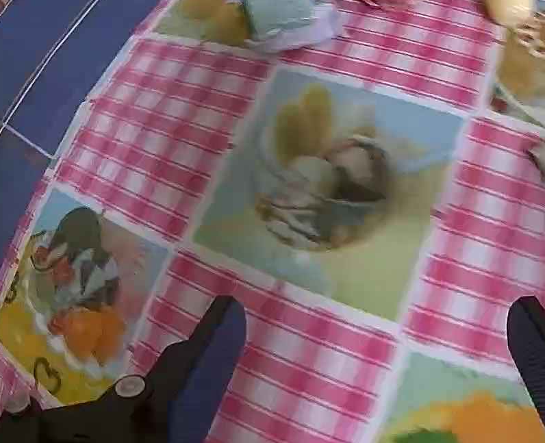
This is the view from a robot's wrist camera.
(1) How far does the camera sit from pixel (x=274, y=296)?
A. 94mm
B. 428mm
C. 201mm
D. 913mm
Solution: C. 201mm
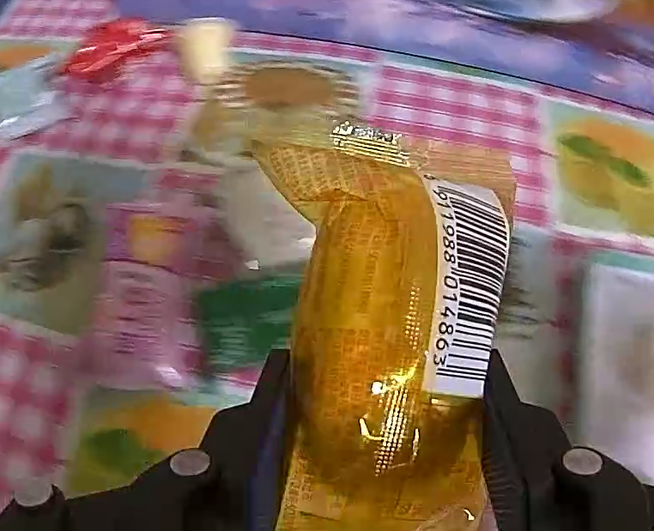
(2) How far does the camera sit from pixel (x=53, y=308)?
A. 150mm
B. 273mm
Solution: B. 273mm
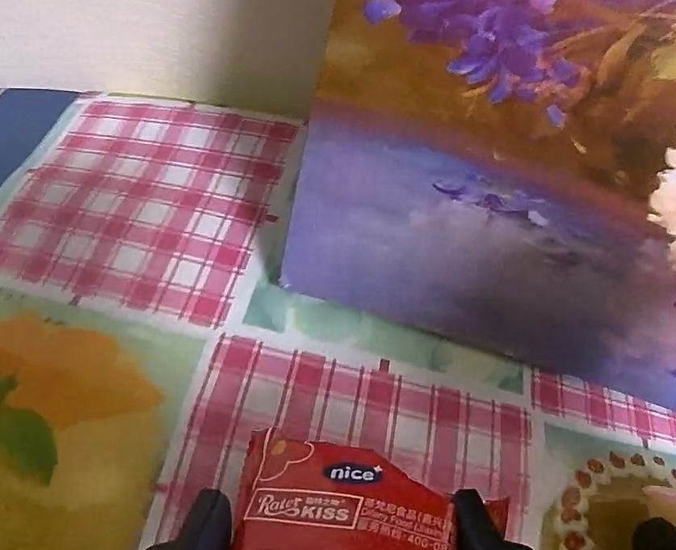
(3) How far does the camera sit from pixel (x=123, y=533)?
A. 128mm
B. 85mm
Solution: A. 128mm
